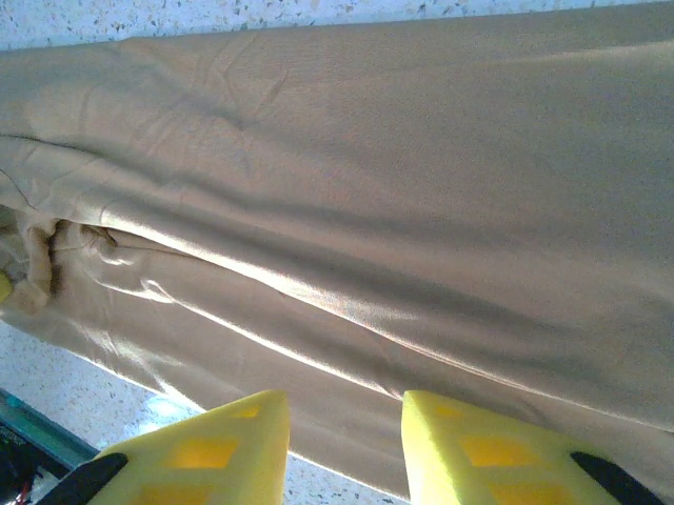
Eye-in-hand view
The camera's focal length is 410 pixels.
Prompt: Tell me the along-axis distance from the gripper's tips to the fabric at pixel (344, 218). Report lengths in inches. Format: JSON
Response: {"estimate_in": 4}

